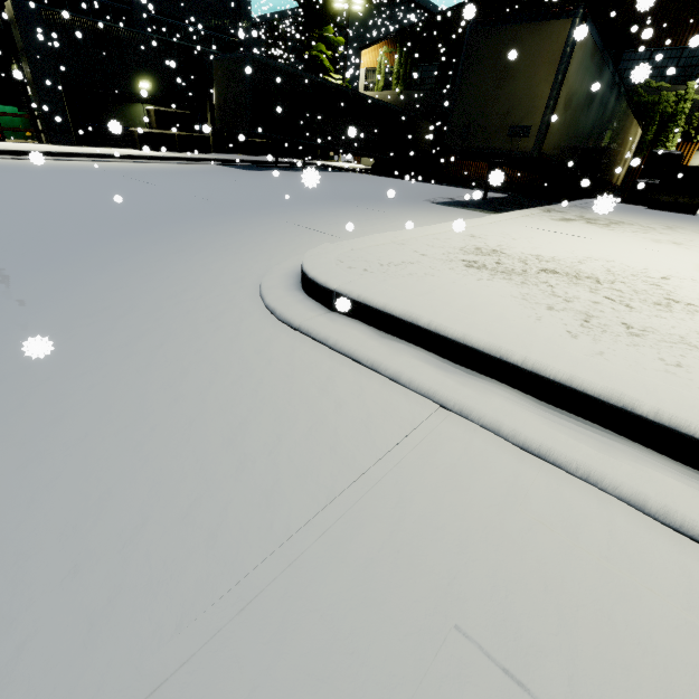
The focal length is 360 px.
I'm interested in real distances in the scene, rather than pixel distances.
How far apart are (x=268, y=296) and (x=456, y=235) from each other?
3369 mm

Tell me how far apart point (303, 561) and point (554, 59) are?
1103 cm

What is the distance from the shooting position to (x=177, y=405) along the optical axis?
1.94 meters

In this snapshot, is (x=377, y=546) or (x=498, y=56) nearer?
(x=377, y=546)

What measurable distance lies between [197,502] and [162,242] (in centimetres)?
429

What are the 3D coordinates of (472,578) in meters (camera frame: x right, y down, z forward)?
(0.43, 0.81, 1.26)

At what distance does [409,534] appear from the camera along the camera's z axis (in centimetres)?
139

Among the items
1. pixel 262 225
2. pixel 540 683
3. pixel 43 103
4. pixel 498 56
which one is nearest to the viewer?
pixel 540 683

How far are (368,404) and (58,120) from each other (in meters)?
12.0

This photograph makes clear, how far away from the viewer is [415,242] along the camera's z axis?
471 centimetres

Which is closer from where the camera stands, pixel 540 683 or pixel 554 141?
pixel 540 683

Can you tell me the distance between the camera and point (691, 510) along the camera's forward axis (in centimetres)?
150

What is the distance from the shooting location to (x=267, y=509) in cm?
143

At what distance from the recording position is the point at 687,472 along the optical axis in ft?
5.57

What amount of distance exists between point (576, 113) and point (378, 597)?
12.7 meters

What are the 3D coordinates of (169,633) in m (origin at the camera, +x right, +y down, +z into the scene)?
(-0.53, 0.84, 1.05)

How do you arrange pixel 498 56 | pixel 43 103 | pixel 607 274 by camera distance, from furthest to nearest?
pixel 43 103, pixel 498 56, pixel 607 274

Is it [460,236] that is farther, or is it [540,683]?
[460,236]

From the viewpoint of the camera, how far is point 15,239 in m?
4.28

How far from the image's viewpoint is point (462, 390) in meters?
2.16

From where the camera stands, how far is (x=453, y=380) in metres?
2.24

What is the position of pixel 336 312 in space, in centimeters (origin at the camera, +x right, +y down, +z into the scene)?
(-11, -31, 302)

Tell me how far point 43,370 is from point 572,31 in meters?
11.2
